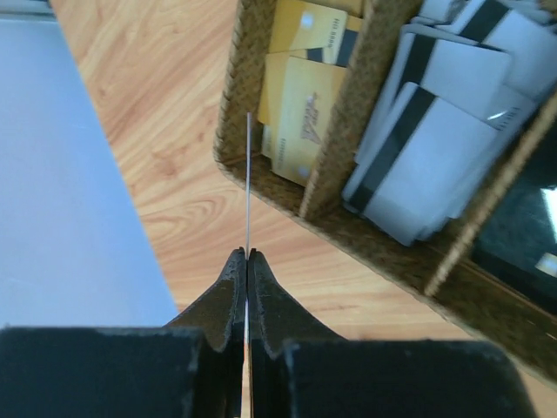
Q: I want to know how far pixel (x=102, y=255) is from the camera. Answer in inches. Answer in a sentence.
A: The camera is separated from pixel (x=102, y=255) by 19.4 inches.
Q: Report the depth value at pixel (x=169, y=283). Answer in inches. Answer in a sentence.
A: Pixel (x=169, y=283) is at a depth of 19.3 inches.
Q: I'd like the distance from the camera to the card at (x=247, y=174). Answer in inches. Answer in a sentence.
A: The z-distance from the camera to the card at (x=247, y=174) is 10.6 inches.
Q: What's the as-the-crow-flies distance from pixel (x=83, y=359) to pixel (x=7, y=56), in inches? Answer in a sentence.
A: The vector from pixel (x=83, y=359) to pixel (x=7, y=56) has a length of 23.0 inches.
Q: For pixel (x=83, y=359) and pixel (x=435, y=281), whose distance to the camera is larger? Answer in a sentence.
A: Comparing pixel (x=435, y=281) and pixel (x=83, y=359), the more distant object is pixel (x=435, y=281).
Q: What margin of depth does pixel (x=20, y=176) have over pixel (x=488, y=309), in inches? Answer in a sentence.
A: Subtracting the depth of pixel (x=488, y=309) from that of pixel (x=20, y=176) gives 9.3 inches.
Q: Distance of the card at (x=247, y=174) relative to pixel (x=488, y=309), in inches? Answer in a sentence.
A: The distance from pixel (x=488, y=309) to the card at (x=247, y=174) is 6.6 inches.
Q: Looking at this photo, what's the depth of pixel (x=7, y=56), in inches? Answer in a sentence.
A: Pixel (x=7, y=56) sits 18.2 inches from the camera.
